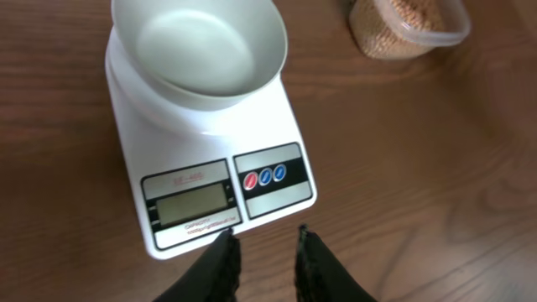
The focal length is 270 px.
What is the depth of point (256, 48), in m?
0.237
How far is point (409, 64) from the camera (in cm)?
41.8
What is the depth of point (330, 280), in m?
0.064
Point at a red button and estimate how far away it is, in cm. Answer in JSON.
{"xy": [250, 179], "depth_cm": 23.7}
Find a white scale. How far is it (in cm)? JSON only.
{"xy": [221, 176], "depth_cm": 22.6}
